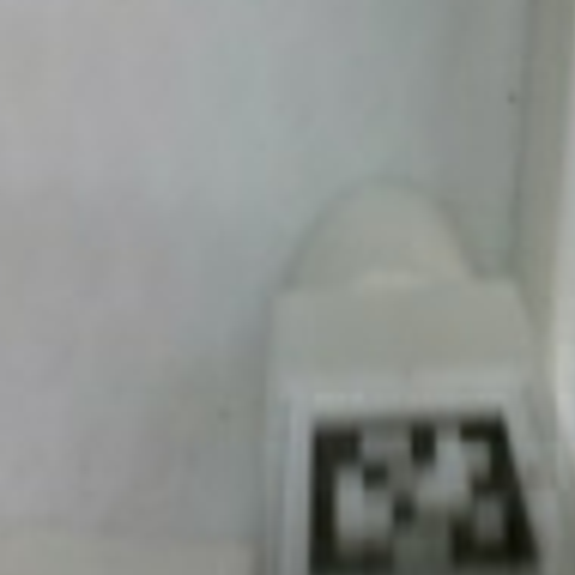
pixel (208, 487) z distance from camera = 15.1 cm
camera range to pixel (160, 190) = 14.3 cm
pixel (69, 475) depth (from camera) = 15.1 cm
